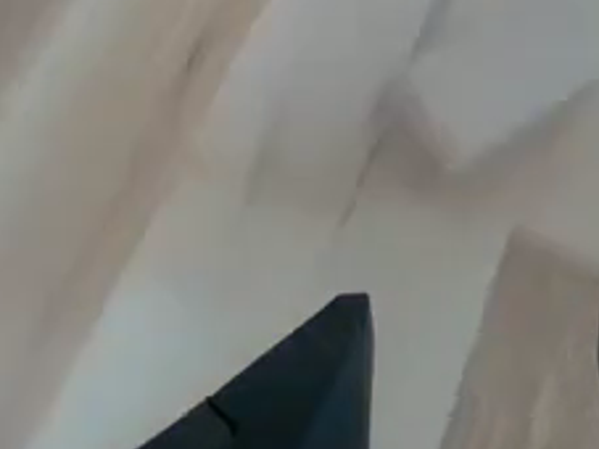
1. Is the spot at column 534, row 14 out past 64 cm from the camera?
no
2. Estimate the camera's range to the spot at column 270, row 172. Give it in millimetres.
Somewhere near 227 mm.
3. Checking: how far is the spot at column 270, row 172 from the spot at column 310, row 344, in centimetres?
Around 13.9 cm.
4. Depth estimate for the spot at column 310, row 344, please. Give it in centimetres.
Maybe 9.0 cm.
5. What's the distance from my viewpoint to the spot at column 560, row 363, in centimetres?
Around 22.3 cm.
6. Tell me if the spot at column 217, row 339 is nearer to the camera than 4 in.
no
